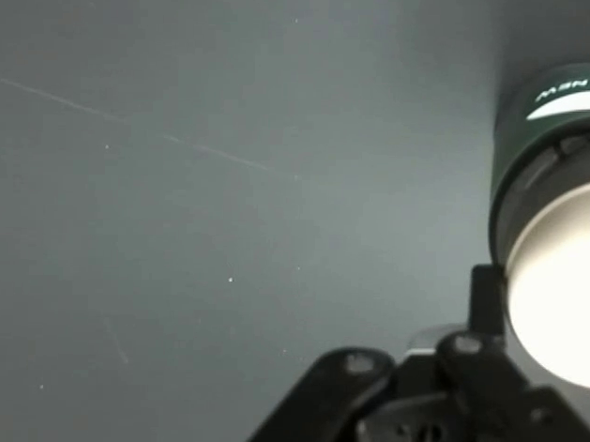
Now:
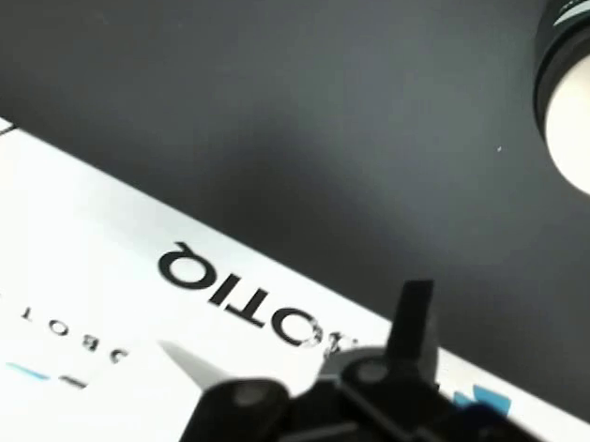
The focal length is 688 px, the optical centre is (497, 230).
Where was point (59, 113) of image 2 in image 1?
out of view
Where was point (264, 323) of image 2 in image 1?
out of view
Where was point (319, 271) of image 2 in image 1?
out of view
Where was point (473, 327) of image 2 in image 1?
out of view
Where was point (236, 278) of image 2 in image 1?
out of view
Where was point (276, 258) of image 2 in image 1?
out of view
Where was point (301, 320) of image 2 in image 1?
out of view
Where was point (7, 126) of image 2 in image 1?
out of view
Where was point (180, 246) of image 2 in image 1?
out of view
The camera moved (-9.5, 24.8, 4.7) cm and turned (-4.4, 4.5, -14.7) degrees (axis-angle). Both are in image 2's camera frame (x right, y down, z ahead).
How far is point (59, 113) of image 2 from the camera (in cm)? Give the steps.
Match in image 1: out of view, so can't triangulate
Depth ≈ 35.8 cm
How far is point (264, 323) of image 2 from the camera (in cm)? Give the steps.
Match in image 1: out of view, so can't triangulate
Depth ≈ 35.5 cm
